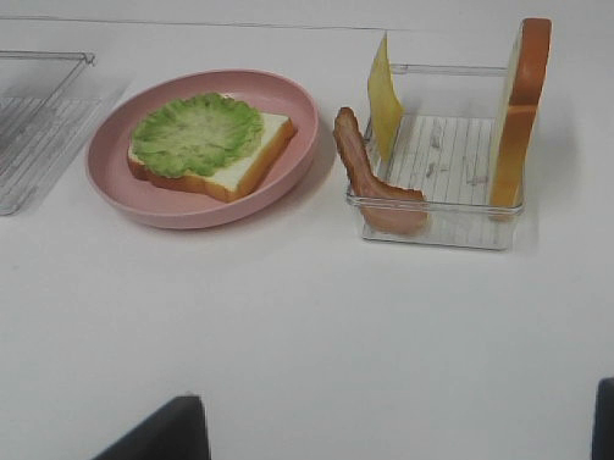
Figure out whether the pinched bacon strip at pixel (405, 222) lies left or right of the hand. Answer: right
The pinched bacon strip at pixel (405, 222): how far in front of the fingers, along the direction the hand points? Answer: roughly 346mm
